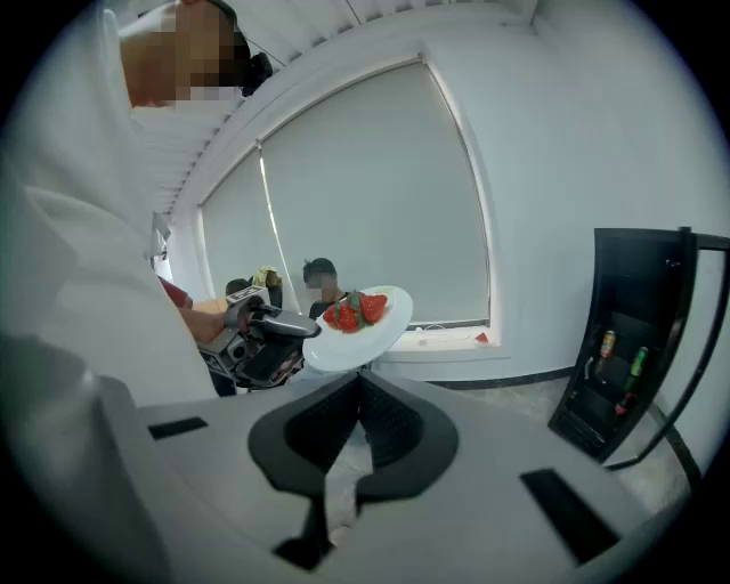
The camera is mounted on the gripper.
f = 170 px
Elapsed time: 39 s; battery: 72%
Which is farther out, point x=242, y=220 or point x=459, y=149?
Point x=242, y=220.
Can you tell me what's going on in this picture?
A wide, round view past a black gripper shows a white plate with red strawberry-like items, people on the left, a large covered window and an open black cabinet with a few colourful containers inside.
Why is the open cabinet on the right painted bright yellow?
The open cabinet on the right is actually black, not yellow.
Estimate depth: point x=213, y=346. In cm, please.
19.5 centimeters.
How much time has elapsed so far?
39 seconds
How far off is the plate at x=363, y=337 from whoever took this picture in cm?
19.9 centimeters.
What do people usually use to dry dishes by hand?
A dish towel
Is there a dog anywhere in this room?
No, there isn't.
